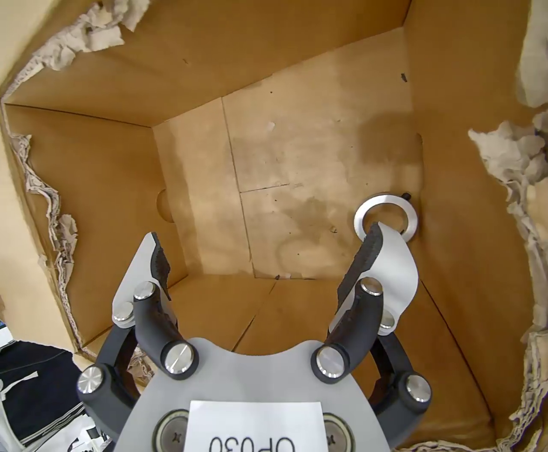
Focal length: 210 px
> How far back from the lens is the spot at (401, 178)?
roughly 7 in
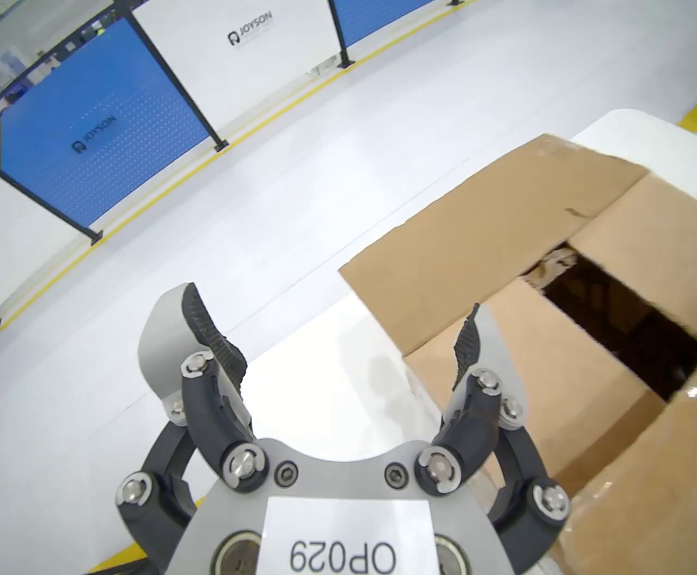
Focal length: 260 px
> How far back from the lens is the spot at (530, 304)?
roughly 8 in
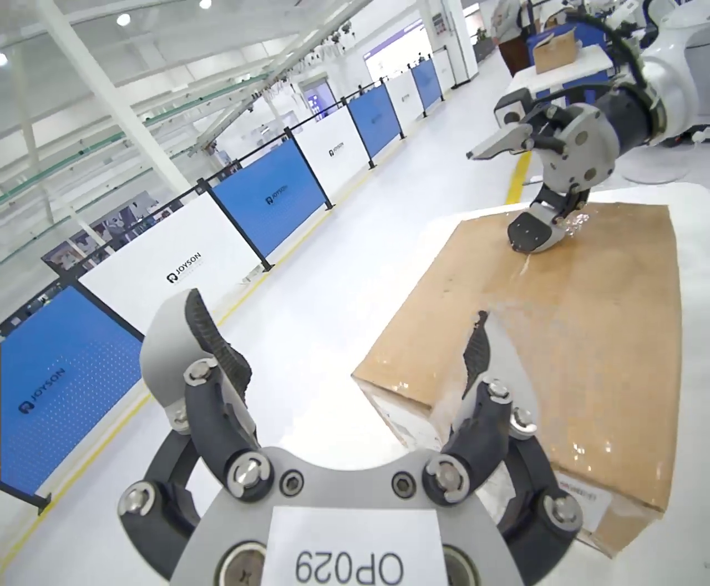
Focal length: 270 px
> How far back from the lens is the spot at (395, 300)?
roughly 24 in
